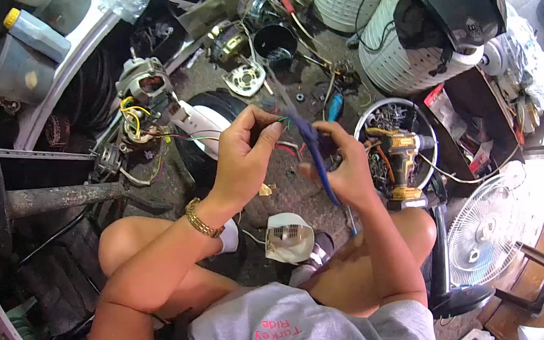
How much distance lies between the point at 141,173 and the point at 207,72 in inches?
17.26

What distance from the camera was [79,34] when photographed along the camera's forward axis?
1.053 feet

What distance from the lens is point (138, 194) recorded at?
73.5 cm

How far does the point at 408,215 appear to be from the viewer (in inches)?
15.56

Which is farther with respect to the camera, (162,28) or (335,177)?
(162,28)

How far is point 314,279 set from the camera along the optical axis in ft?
1.513

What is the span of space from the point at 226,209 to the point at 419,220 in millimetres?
377

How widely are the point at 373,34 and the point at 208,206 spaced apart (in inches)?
23.17

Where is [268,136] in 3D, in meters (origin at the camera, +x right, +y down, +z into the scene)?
(-0.004, -0.039, 0.259)

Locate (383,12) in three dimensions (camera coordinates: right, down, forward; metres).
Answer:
(0.281, -0.377, 0.406)

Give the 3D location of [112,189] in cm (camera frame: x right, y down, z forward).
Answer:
(-52.4, 7.5, 61.3)

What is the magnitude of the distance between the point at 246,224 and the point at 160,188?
1.081 ft

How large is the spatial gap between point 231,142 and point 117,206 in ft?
2.589

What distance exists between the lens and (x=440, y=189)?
572 mm

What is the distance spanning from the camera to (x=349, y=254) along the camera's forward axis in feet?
1.480

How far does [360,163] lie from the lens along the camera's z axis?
11.62 inches

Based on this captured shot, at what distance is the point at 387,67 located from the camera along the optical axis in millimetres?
516

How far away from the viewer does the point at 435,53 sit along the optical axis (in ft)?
1.103

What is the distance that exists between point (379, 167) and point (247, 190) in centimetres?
49.0

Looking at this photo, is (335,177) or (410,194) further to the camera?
(410,194)
